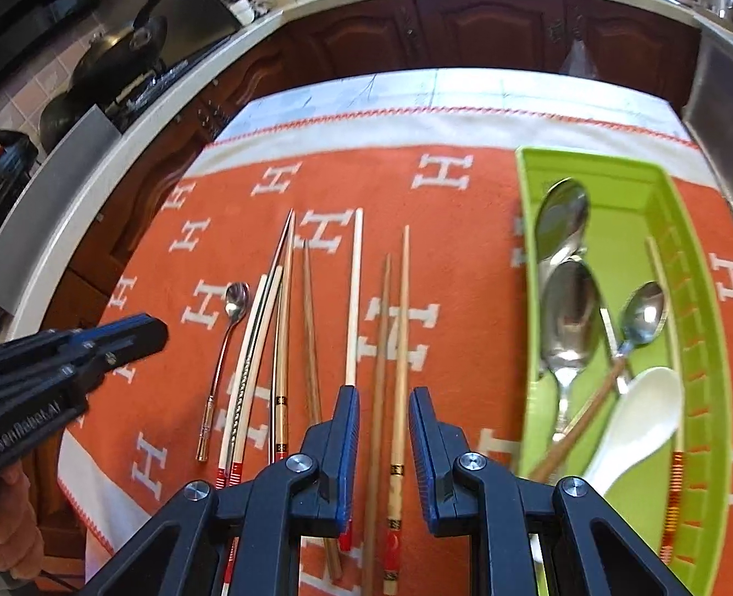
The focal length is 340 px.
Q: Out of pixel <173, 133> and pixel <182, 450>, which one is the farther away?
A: Pixel <173, 133>
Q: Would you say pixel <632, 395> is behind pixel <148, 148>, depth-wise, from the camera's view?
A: No
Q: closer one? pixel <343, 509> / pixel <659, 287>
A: Pixel <343, 509>
